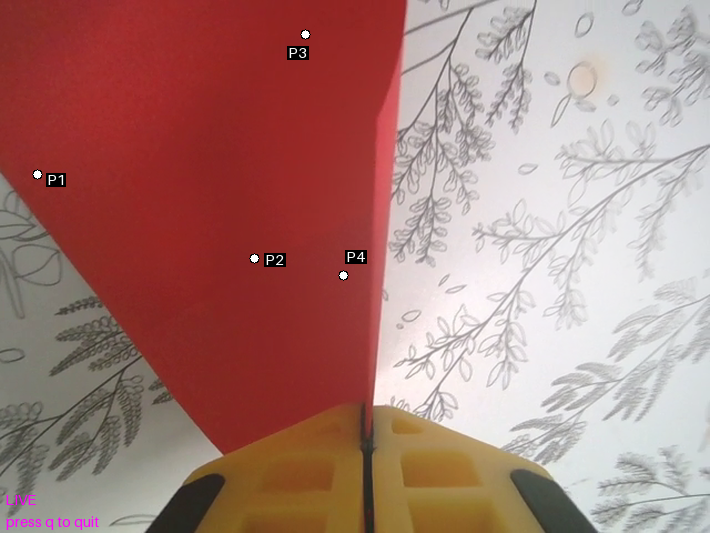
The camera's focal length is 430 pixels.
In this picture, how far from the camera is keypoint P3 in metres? Roughly 0.091 m.
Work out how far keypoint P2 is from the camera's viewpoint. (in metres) 0.095 m or so.
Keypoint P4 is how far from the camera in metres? Somewhere near 0.102 m.
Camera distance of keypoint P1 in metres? Around 0.084 m.
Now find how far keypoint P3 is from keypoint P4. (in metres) Roughly 0.053 m.
